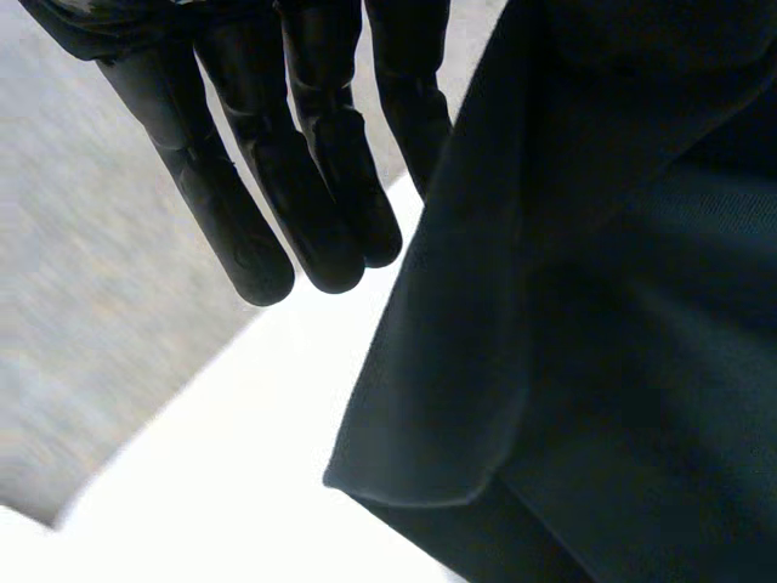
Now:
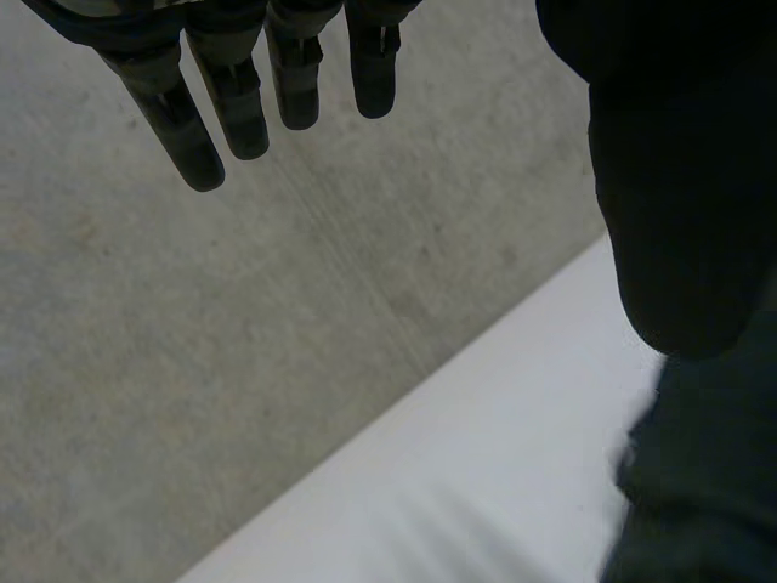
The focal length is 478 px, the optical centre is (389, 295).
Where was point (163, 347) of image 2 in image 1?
[73, 228]
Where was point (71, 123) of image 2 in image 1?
out of view
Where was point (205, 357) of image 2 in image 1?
[121, 233]
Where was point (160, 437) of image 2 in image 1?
[94, 315]
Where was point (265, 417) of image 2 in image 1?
[195, 284]
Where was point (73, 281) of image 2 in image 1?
out of view
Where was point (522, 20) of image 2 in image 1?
out of view
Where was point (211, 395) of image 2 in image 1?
[136, 269]
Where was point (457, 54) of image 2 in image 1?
out of view
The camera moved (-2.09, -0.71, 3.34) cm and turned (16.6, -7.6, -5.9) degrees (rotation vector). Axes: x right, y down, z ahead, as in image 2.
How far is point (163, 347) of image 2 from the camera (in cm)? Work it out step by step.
Same point in image 1: (73, 228)
Lens distortion: small
Corrected for the turn = (73, 228) rotated by (-16.6, 7.6, 5.9) degrees = (160, 341)
Shift in y = 341 - 347 = -6 px, too small to triangulate
Depth ≈ 57.9 cm
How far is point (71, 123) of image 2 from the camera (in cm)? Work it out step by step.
Same point in image 1: out of view, so can't triangulate
Depth ≈ 55.3 cm
